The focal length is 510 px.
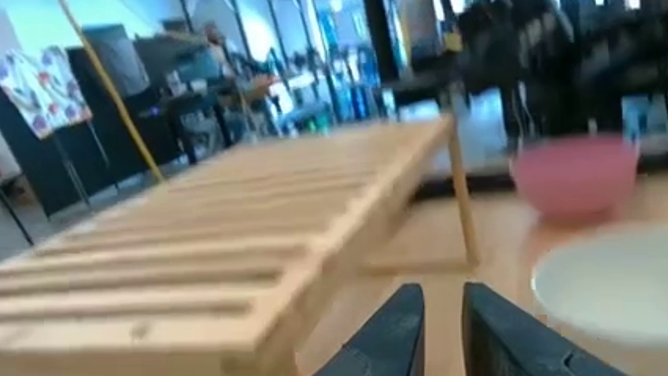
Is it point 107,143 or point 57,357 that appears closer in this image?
point 57,357

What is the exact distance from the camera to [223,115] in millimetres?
3853

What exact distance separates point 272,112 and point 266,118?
0.068 m

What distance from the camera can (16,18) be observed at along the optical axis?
14.367ft

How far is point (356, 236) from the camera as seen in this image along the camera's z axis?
0.261m

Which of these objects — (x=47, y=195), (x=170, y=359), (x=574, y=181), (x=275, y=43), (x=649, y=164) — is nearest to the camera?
(x=170, y=359)

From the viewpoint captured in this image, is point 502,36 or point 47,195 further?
point 47,195

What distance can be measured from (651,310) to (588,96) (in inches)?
16.51

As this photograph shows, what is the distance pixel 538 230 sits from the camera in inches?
22.65

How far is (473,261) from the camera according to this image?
538 mm

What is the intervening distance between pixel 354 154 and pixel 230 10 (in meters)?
4.346

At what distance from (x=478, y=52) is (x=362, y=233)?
14.13 inches

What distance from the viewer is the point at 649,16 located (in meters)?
0.768

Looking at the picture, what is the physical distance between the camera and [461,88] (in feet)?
1.830

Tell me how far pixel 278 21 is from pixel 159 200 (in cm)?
431.4

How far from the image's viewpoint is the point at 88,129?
420.6 cm

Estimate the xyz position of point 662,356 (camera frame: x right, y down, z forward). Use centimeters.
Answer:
(17.9, 9.2, 25.1)

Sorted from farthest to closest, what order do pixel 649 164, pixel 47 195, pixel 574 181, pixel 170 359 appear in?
pixel 47 195
pixel 649 164
pixel 574 181
pixel 170 359

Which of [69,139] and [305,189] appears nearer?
[305,189]

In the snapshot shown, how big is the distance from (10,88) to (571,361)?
4.602 metres

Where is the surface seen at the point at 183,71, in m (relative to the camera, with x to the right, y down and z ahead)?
(-1.042, -0.811, 3.816)

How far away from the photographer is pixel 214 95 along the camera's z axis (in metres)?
3.823

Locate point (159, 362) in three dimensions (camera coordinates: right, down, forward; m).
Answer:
(-0.063, 0.064, 0.189)
